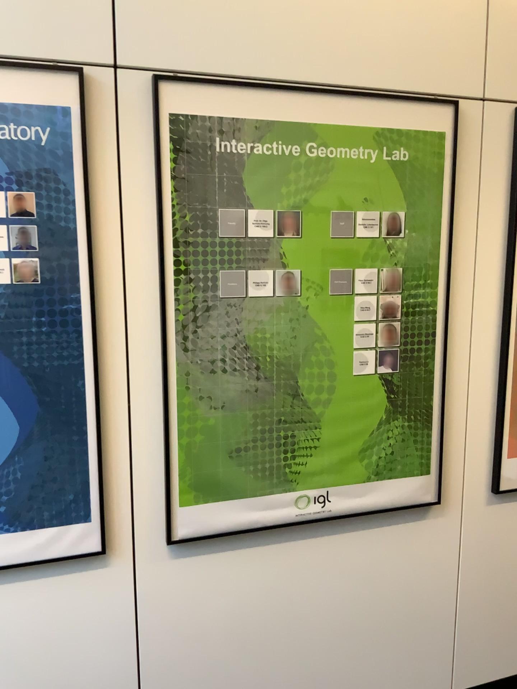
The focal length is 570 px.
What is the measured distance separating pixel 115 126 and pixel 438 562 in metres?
1.76

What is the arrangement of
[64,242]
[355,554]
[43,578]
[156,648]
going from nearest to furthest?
[64,242] → [43,578] → [156,648] → [355,554]

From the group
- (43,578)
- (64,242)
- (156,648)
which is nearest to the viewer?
(64,242)

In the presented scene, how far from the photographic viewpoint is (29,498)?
60.7 inches

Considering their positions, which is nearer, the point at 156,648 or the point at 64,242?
the point at 64,242

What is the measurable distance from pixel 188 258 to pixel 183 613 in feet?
3.52

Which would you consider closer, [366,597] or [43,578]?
[43,578]

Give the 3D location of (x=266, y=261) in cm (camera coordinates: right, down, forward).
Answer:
(3, -22, 165)

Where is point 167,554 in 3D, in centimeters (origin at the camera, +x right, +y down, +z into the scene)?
(-27, 65, 171)

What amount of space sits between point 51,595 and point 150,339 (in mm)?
775

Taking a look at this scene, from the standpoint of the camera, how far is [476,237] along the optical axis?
73.5 inches

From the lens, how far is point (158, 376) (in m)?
1.62

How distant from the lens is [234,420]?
5.53 ft

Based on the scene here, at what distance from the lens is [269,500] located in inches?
69.1

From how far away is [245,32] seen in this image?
1.56m

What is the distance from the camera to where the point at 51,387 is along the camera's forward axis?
1.52 metres

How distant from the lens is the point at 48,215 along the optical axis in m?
1.46

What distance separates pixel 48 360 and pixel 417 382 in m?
1.13

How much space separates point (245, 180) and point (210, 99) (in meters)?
0.23

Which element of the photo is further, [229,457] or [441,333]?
[441,333]

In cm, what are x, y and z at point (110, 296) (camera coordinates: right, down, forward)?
(-40, -11, 155)

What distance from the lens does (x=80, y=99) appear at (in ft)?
4.78

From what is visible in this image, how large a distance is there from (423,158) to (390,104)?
19cm
